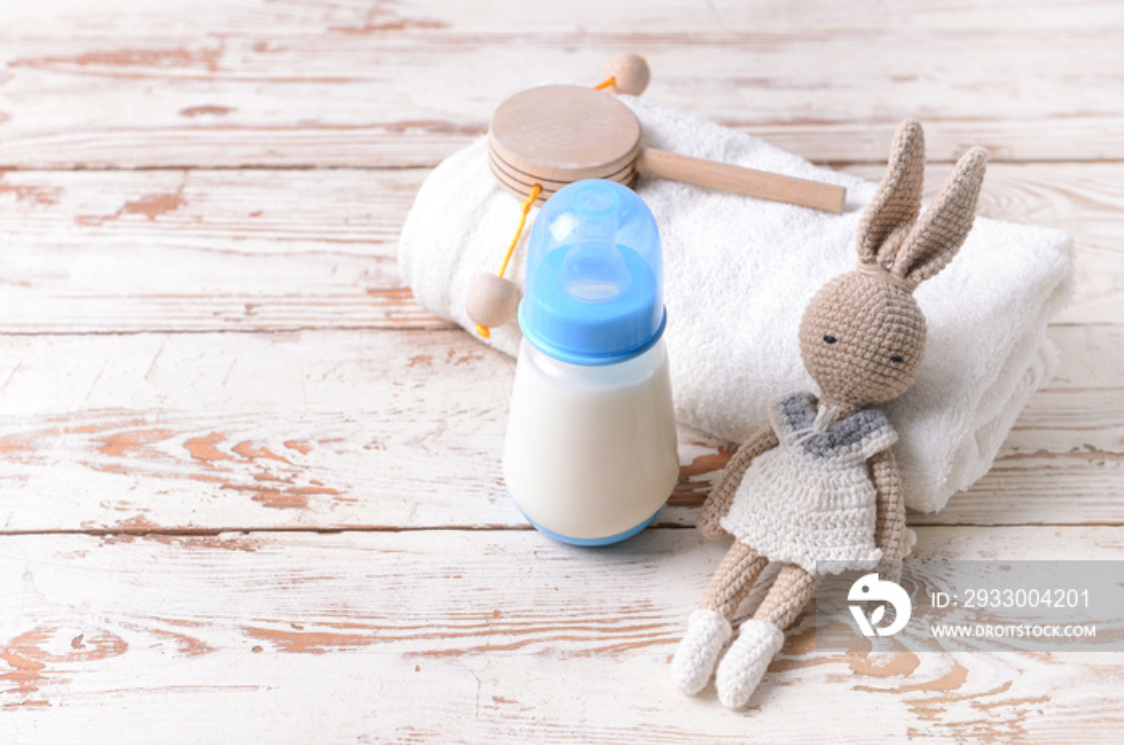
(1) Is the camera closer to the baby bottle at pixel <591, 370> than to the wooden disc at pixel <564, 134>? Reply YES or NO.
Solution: YES
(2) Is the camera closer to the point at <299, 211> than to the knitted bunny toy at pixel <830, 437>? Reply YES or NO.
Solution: NO
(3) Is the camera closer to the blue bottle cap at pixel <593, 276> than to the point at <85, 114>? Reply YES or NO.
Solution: YES
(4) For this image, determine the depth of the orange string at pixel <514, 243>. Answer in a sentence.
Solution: From the look of it, the orange string at pixel <514, 243> is 73.8 cm from the camera.
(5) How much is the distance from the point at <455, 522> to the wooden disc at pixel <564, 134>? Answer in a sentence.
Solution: The real-world distance between the point at <455, 522> and the wooden disc at pixel <564, 134> is approximately 18.4 cm.
